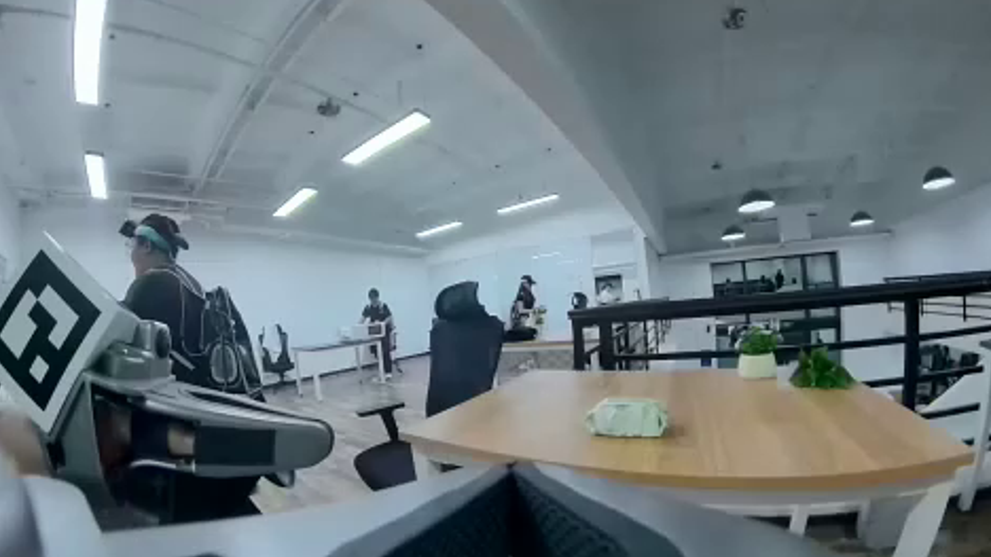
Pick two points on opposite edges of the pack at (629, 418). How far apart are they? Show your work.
Physical size ≈ 16.9 cm
Endpoints: (587, 418), (668, 418)
Size in pixels = 668 − 587 = 81 px
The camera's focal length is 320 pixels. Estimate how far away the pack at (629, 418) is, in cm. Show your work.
Distance from the camera = focal length × physical size ÷ size in pixels = 320 × 16.9 ÷ 81 = 66.8 cm
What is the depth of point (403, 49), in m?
2.578
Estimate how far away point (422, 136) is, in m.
4.185
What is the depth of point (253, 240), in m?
4.727
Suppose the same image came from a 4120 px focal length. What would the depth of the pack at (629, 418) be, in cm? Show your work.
Distance from the camera = focal length × physical size ÷ size in pixels = 4120 × 16.9 ÷ 81 = 859.6 cm
